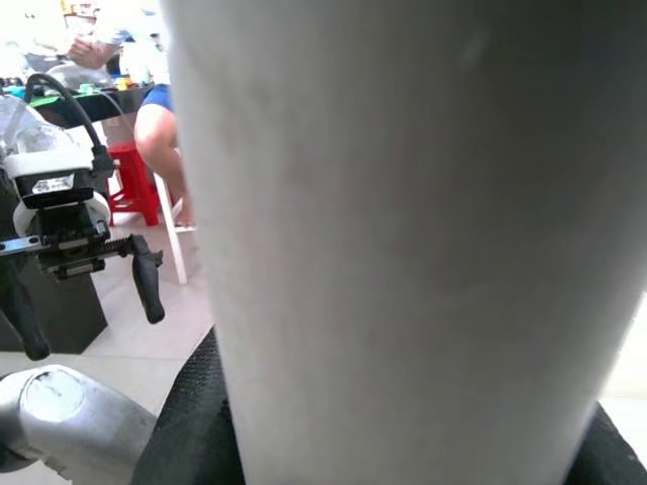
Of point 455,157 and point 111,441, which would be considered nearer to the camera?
point 455,157

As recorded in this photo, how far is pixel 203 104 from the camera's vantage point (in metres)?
0.048

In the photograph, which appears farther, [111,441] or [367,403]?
[111,441]

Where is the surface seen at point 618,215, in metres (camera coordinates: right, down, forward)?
(0.033, -0.002, 0.046)

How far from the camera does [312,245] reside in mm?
48

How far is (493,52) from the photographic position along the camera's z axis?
0.129 feet

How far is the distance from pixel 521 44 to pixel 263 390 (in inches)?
2.09

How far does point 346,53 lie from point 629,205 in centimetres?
3.5

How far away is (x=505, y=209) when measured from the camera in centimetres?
4.4

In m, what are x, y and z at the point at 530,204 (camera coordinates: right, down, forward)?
(0.022, -0.003, 0.044)

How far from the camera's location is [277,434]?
61mm

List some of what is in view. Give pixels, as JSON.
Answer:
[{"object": "red stool", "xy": [132, 181]}]

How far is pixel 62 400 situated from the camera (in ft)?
1.154

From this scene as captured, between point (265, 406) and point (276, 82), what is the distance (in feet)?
0.147

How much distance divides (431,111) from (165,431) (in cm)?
6.2

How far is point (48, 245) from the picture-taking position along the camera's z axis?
0.298 metres

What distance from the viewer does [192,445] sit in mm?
64
